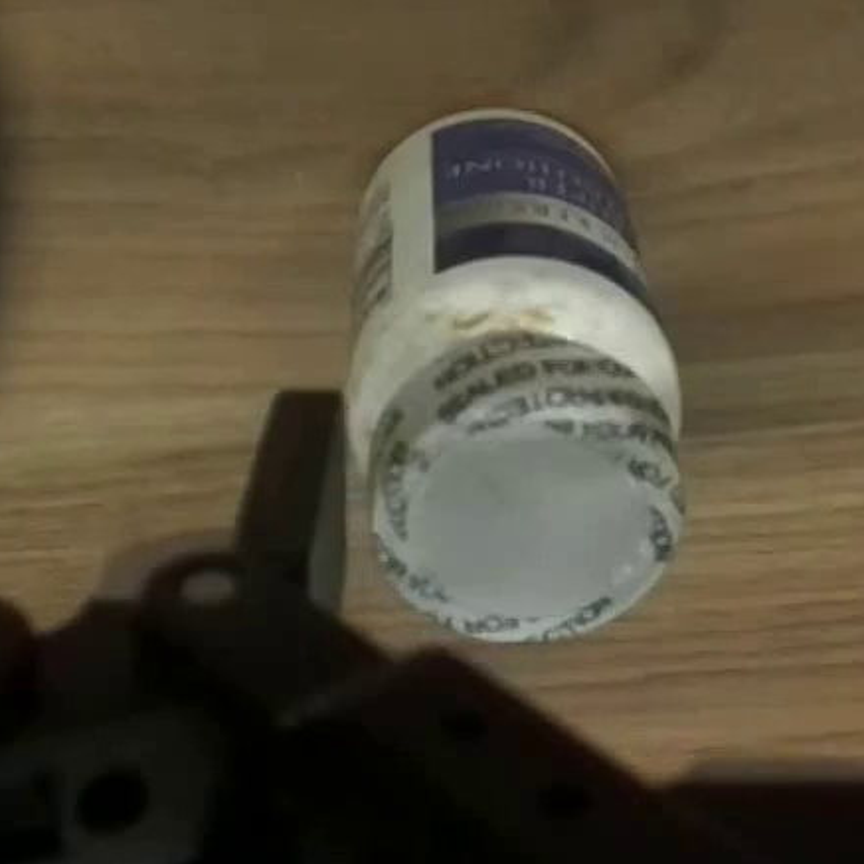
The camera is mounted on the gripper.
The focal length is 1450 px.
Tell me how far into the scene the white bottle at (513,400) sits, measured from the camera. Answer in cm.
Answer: 17.8 cm
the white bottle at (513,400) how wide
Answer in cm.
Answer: 4.4 cm
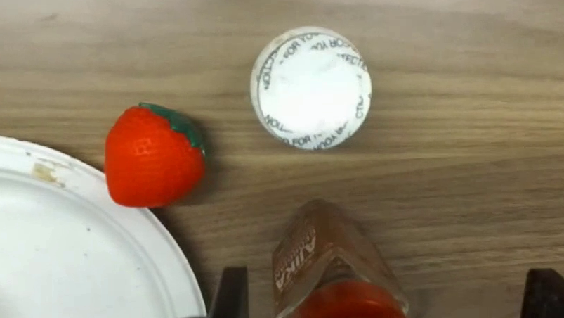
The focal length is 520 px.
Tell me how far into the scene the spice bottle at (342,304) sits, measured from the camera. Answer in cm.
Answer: 17.6 cm
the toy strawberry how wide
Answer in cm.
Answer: 4.3 cm
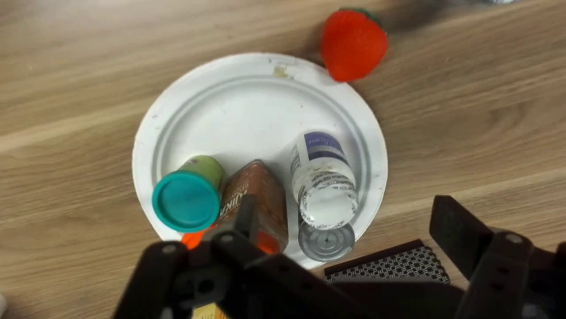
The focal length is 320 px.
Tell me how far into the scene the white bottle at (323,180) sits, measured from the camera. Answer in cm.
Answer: 21.4 cm
